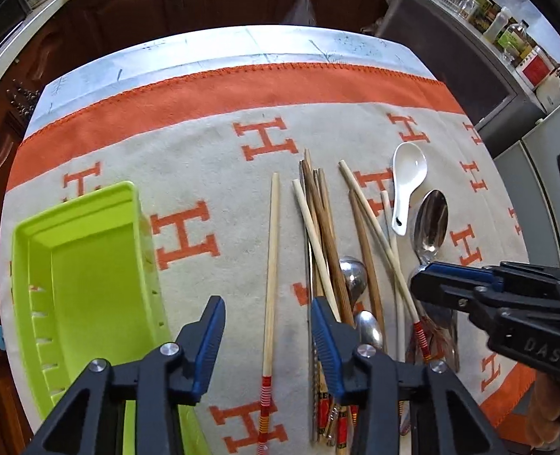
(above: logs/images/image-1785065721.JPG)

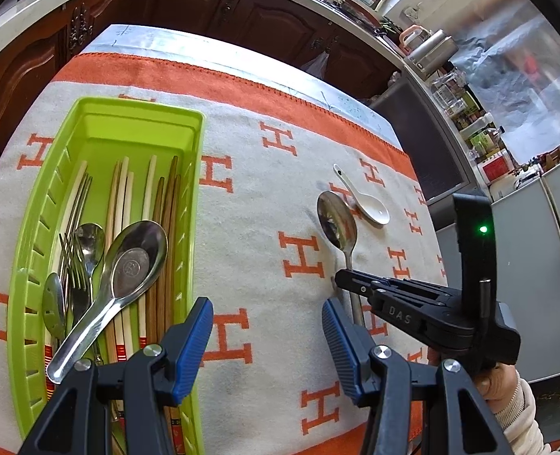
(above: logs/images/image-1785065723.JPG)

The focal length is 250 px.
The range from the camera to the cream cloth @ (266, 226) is 0.24 metres.
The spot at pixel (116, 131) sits 0.18 metres from the camera.
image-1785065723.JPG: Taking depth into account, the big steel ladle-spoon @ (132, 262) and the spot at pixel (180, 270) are 0.04 metres apart.
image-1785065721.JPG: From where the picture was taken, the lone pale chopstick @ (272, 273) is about 0.18 metres away.
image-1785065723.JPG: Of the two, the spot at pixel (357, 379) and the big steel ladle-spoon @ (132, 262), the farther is the big steel ladle-spoon @ (132, 262).
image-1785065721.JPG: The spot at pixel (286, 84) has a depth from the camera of 0.24 metres.
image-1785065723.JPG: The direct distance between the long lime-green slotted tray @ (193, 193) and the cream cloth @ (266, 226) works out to 0.09 metres.
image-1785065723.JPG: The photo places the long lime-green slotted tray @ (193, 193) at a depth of 0.16 metres.
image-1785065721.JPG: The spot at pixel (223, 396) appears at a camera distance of 0.14 metres.
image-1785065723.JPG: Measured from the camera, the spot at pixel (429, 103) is 0.74 metres away.
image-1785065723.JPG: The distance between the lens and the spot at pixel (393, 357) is 0.07 metres.
